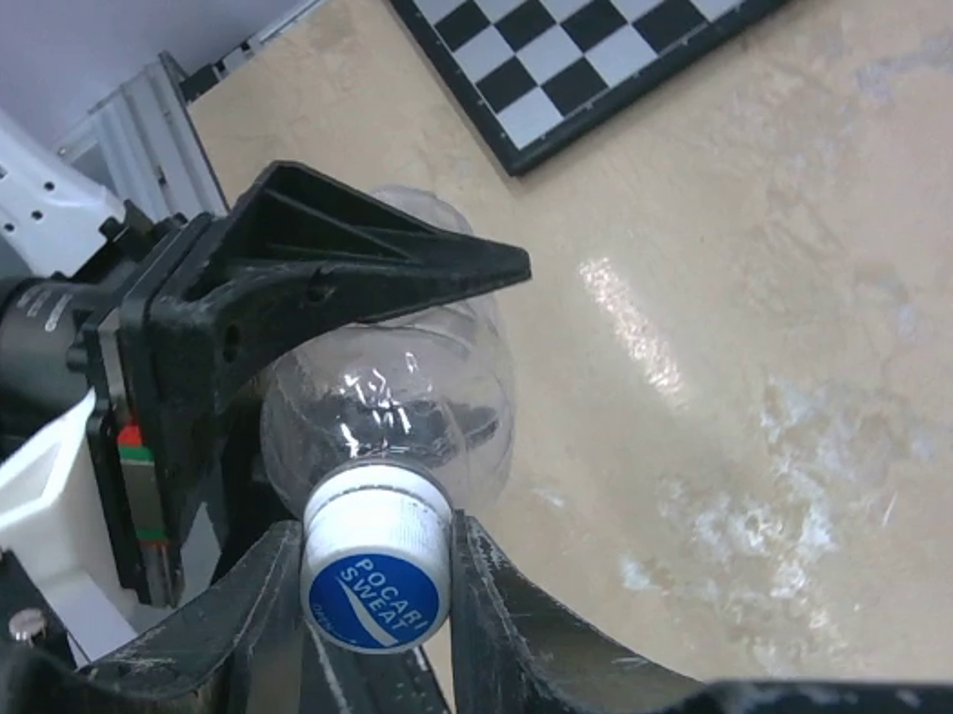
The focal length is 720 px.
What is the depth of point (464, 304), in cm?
19.6
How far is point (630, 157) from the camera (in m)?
0.486
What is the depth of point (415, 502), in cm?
13.4
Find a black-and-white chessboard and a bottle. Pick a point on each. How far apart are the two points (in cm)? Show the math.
Black-and-white chessboard: pixel (539, 71), depth ≈ 50.3 cm
Bottle: pixel (384, 416), depth ≈ 16.9 cm
Gap in the image plane ≈ 28.1 cm
Depth gap = 50.3 - 16.9 = 33.4 cm
Distance = √(gap in the image plane² + depth gap²) = √(28.1² + 33.4²) = 43.6 cm
